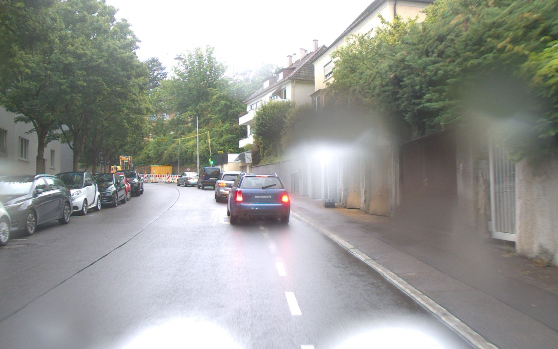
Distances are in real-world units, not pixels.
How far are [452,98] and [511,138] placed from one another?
189 cm

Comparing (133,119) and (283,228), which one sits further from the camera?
(133,119)

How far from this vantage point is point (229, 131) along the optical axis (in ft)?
225

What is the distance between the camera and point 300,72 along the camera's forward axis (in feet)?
174

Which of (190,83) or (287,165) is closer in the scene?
(287,165)

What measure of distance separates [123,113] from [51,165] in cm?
880

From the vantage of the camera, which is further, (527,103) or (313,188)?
(313,188)

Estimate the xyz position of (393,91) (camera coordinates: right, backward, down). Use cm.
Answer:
(249, -1073, -171)

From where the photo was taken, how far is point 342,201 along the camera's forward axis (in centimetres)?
2066

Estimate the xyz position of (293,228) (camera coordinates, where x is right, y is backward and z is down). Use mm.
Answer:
(391, -13536, 1400)

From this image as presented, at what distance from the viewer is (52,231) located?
43.8 ft

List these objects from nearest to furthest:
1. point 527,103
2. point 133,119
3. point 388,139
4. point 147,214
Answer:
point 527,103 → point 388,139 → point 147,214 → point 133,119

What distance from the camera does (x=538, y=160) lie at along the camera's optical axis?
7483 millimetres

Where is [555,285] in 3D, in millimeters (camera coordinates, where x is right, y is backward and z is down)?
(3476, -6199, 1327)

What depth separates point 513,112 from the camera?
285 inches

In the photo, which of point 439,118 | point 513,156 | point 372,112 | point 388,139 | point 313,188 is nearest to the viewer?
point 513,156

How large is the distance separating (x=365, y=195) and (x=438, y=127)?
7568 millimetres

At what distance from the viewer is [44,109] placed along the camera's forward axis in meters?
20.8

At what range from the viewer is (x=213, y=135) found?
227 feet

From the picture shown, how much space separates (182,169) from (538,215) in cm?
6653

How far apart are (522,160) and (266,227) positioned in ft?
24.6

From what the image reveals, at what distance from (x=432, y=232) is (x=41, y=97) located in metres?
18.0

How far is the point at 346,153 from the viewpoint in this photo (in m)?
19.6
